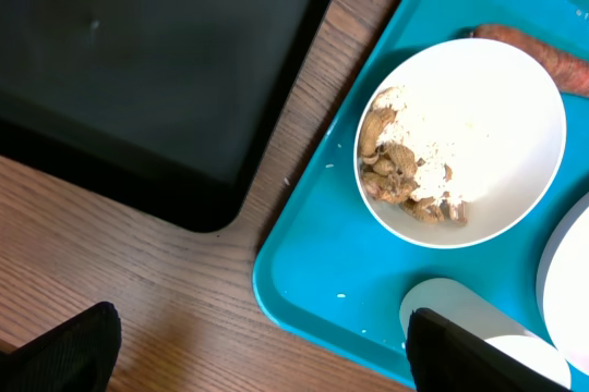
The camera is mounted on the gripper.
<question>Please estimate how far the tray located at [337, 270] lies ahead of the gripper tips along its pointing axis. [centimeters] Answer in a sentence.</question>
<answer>Moving straight along its axis, the tool tip reaches the level of the tray located at [337, 270] after 14.8 cm.</answer>
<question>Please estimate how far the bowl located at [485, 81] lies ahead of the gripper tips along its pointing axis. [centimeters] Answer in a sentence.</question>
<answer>Moving straight along its axis, the tool tip reaches the level of the bowl located at [485, 81] after 14.6 cm.</answer>
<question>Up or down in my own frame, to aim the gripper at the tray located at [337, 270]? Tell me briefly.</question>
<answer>It's down in the gripper's frame.</answer>
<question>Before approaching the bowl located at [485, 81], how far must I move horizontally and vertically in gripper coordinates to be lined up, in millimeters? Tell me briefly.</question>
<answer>Go 131 mm to the right and 42 mm up.</answer>
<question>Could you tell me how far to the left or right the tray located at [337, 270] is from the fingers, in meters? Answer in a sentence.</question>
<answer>Measured left/right from the fingertips, the tray located at [337, 270] sits 0.056 m to the right.</answer>
